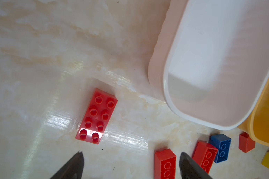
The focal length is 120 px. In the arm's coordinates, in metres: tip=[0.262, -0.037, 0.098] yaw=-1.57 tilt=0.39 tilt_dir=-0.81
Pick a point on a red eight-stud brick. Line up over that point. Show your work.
Red eight-stud brick: at (97, 116)
Spot straight below the gripper: (112, 114)
Error right in the image ≈ -0.023 m
Error up in the image ≈ 0.007 m
Image right, in the arm's axes = (cos(yaw), sin(yaw)) = (cos(-1.57), sin(-1.57)) = (0.001, -1.000)
Image up, in the arm's axes = (-sin(yaw), cos(yaw)) = (1.000, 0.001)
Move = error right × image right + error up × image up = -0.023 × (0.001, -1.000) + 0.007 × (1.000, 0.001) = (0.007, 0.023) m
New position = tip + move = (0.262, -0.037) + (0.007, 0.023) = (0.269, -0.014) m
Length of the move = √(0.007² + 0.023²) = 0.024 m
Already lined up (within 0.02 m)? 0.024 ≥ 0.02, so no
